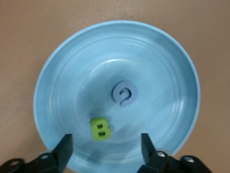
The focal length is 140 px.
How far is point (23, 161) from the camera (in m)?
0.10
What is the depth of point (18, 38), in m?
0.15
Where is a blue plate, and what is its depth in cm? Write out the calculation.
Location: (64, 75)
Edges: (34, 96), (199, 96)
Span in pixels = 199 - 34 = 165 px
True span ≈ 19.3 cm
Distance = focal length × true span / span in pixels = 140 × 19.3 / 165 = 16.4 cm
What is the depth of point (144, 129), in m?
0.20
